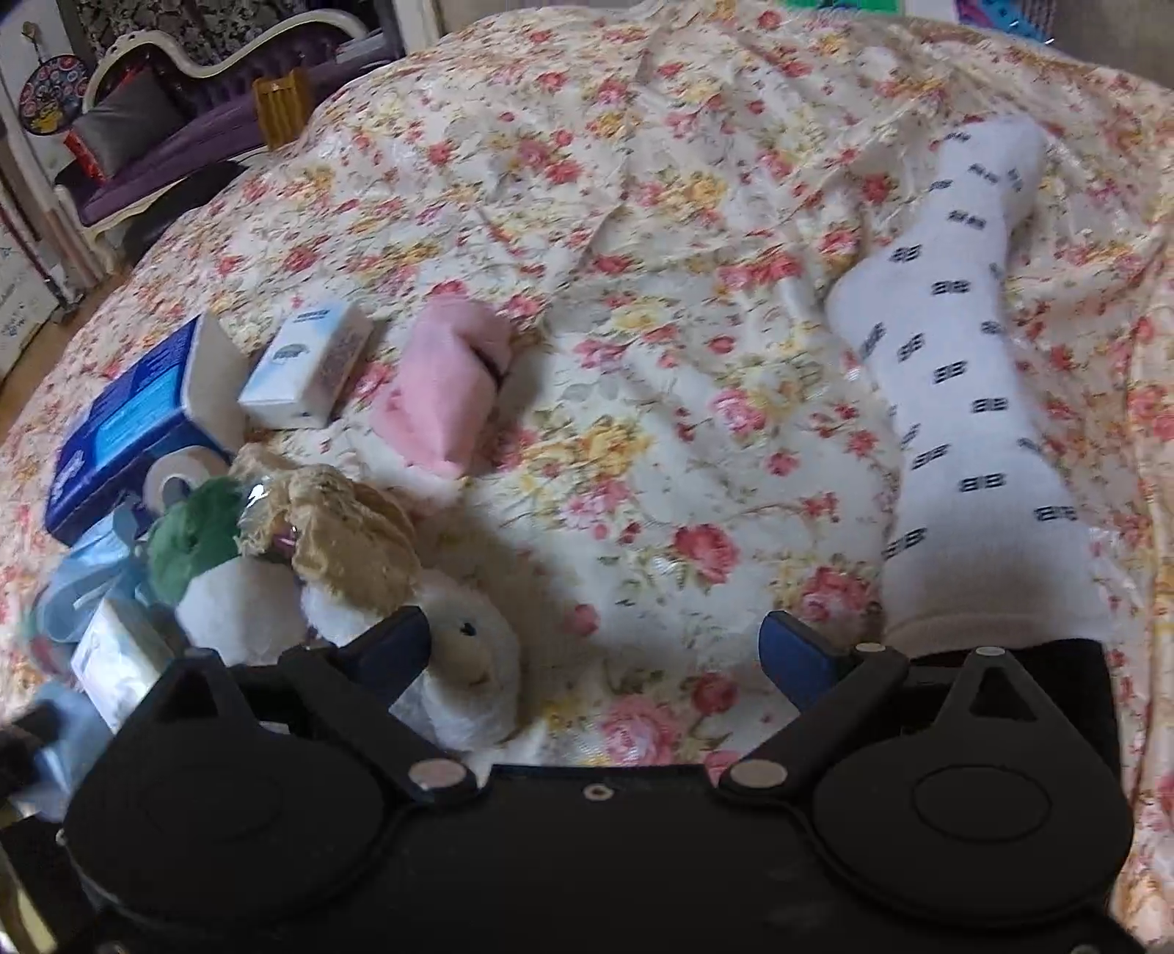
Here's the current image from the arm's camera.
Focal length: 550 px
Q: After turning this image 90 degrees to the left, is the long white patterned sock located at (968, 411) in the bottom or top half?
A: top
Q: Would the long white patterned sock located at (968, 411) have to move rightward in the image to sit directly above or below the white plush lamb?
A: no
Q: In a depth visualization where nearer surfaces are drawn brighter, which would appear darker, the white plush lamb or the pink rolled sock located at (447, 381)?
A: the pink rolled sock
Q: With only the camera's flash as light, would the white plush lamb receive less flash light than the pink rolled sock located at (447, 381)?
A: no
